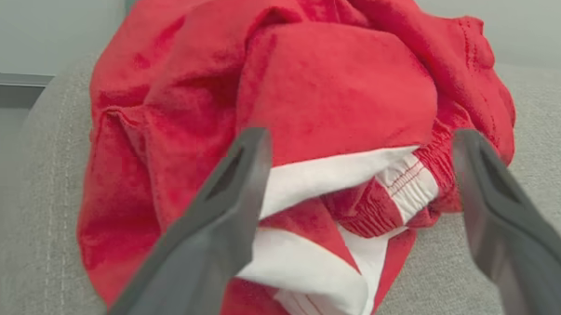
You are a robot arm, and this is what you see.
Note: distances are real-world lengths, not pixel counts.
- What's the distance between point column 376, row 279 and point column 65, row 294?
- The vector from point column 376, row 279 to point column 65, row 294 has a length of 14.0 centimeters.
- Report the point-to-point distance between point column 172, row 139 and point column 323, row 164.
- Going straight from point column 172, row 139 to point column 323, row 164 covers 7.0 centimeters.
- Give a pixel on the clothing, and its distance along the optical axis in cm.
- column 308, row 86, 15.3 centimeters
